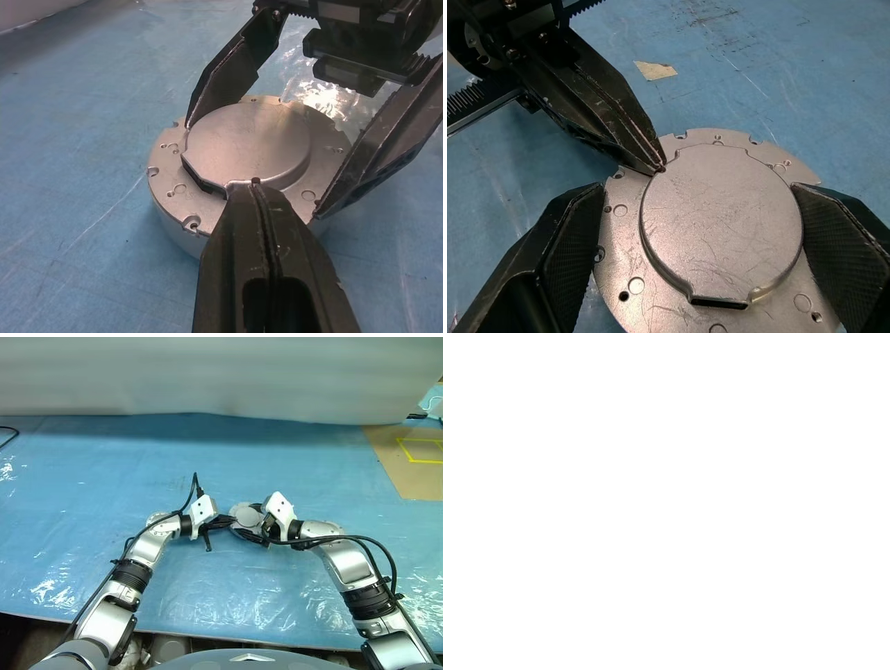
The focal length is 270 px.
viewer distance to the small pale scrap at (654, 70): 8.3 inches.
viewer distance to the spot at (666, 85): 7.9 inches.
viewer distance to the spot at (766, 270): 3.0 inches.
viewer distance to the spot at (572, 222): 2.8 inches.
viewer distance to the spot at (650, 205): 3.5 inches.
